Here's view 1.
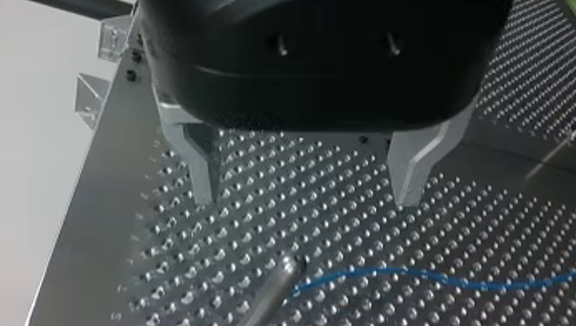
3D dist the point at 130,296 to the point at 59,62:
25.6 cm.
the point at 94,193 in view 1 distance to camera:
37.5 cm.
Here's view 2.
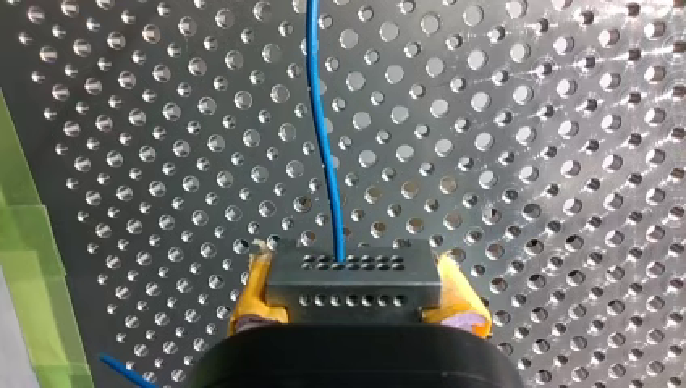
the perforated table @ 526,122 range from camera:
24.4 cm.
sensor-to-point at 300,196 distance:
26.8 cm.
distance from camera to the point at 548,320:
27.3 cm.
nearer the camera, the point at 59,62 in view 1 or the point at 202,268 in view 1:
The point at 202,268 in view 1.
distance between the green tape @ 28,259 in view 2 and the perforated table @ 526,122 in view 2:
29.9 cm.
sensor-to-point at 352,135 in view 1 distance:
53.2 cm.
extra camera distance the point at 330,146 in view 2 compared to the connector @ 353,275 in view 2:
14.4 cm.
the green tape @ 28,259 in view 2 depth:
29.9 cm.
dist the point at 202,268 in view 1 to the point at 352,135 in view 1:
23.6 cm.
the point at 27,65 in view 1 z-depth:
45.3 cm.
